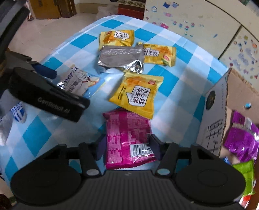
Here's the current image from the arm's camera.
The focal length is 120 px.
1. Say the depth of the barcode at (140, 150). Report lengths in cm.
About 13.1 centimeters.
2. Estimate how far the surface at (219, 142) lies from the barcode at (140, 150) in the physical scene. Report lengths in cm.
About 9.3 centimeters.
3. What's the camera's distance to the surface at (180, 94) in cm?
About 20.1 centimeters.
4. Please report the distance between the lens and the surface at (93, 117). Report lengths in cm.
About 17.7 centimeters.
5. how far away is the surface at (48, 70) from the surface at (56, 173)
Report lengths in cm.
About 20.5 centimeters.
